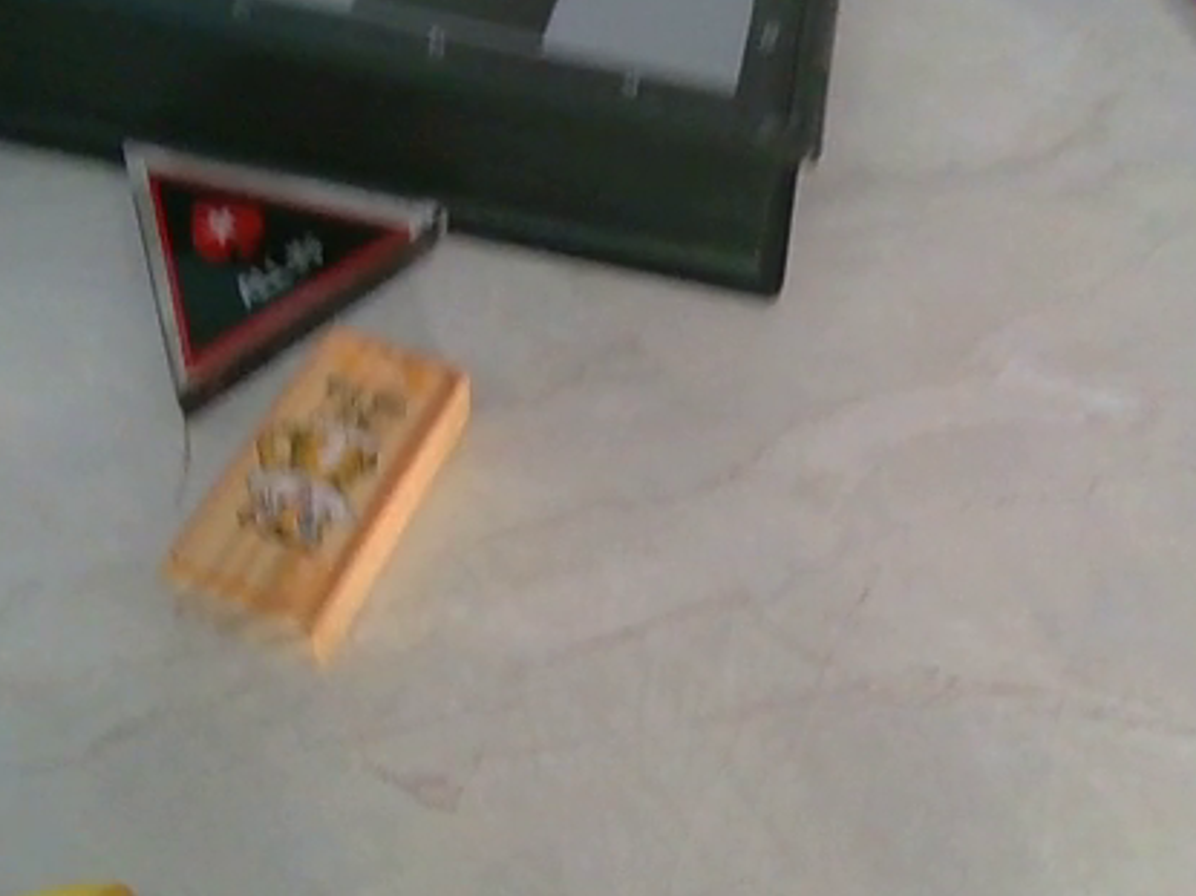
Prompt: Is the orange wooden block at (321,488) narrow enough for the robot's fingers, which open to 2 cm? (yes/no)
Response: No

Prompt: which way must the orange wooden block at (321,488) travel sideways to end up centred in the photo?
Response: Right

